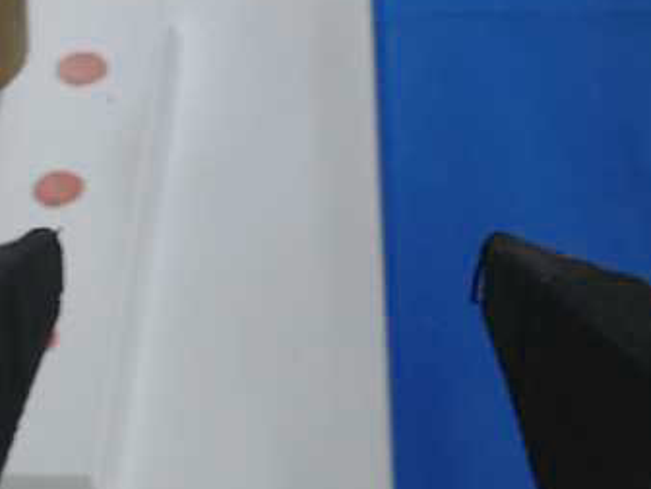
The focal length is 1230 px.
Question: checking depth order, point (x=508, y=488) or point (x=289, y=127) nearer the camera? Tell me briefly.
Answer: Looks like point (x=508, y=488).

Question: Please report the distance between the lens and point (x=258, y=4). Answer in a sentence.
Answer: Its depth is about 509 millimeters.

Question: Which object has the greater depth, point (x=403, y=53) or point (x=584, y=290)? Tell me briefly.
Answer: Farther: point (x=403, y=53)

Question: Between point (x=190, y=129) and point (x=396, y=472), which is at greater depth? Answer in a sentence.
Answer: The more distant is point (x=190, y=129).

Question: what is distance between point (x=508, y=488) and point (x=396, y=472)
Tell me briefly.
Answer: 33 millimeters

